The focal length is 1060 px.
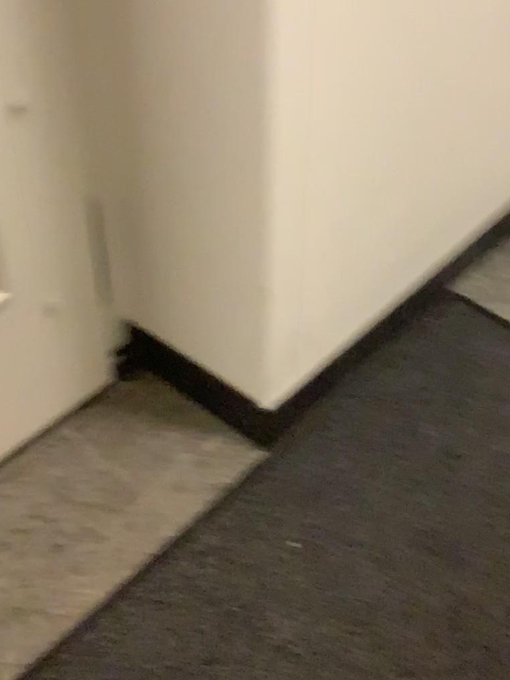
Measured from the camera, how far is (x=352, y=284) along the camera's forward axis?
176 cm

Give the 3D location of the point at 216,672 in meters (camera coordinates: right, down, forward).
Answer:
(-0.05, 0.44, 1.49)

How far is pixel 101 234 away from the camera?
1.68 m

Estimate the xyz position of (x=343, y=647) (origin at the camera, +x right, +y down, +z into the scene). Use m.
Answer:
(0.12, 0.42, 1.51)

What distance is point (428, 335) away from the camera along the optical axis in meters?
1.94

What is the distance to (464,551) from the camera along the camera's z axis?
161 cm

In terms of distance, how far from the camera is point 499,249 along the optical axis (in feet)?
6.91

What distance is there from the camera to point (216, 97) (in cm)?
136

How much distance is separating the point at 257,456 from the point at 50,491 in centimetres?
33

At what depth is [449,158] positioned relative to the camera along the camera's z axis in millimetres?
1799

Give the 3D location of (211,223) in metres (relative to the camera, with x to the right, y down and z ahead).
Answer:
(-0.06, -0.17, 1.53)

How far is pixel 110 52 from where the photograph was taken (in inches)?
57.7

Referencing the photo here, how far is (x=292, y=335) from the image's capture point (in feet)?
5.51
